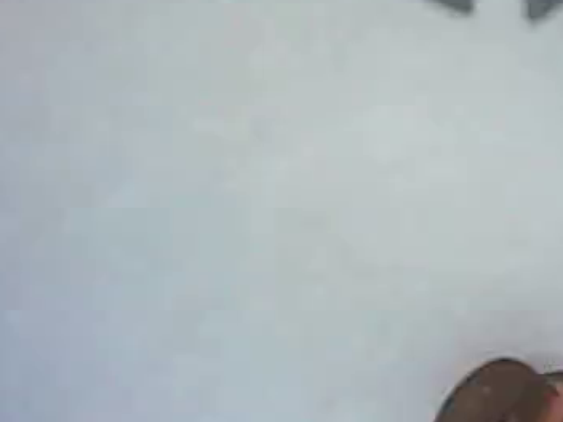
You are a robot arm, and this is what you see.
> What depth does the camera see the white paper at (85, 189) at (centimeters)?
Around 18.5 centimeters.
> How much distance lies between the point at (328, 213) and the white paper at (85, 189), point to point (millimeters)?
Roughly 63 millimeters in a straight line.
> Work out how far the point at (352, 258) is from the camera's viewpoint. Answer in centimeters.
It's about 17.9 centimeters away.
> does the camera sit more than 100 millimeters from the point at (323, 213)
Yes
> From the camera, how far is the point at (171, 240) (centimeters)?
Looks like 18.0 centimeters.
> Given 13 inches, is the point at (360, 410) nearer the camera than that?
Yes
